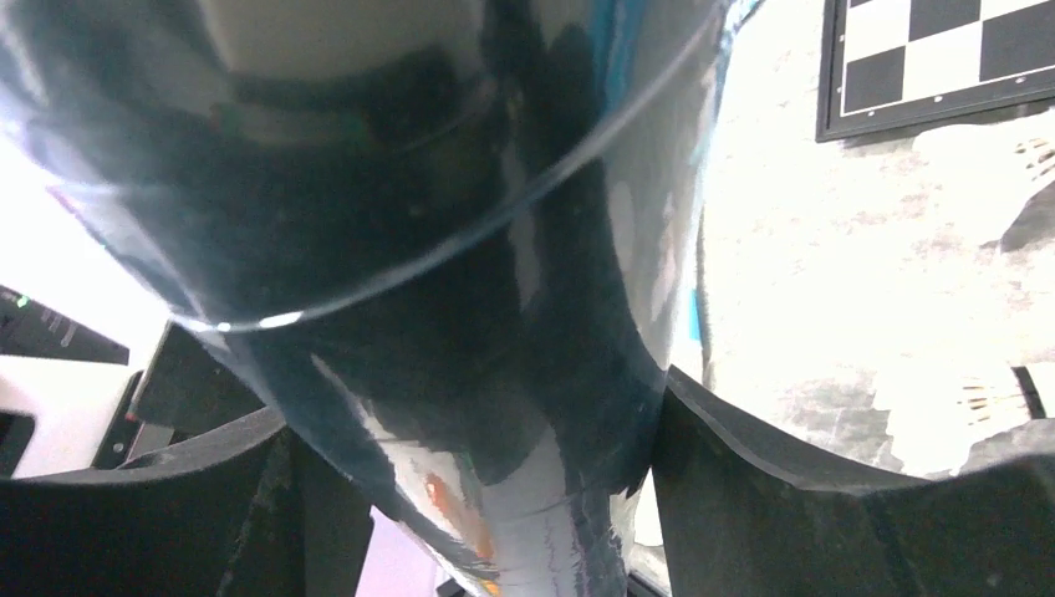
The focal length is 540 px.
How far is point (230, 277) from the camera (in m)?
0.059
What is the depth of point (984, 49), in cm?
29.3
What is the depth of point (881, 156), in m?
0.349
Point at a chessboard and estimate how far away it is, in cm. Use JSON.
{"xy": [928, 61], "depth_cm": 31.4}
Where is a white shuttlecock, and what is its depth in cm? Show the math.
Position in the image: (990, 161)
Endpoints: (983, 126), (998, 239)
Size in the image = √((998 − 983)² + (239 − 126)²) = 114 px
Real size ≈ 6.6 cm
Depth = focal length × real size / size in the image = 540 × 6.6 / 114 = 31.3 cm
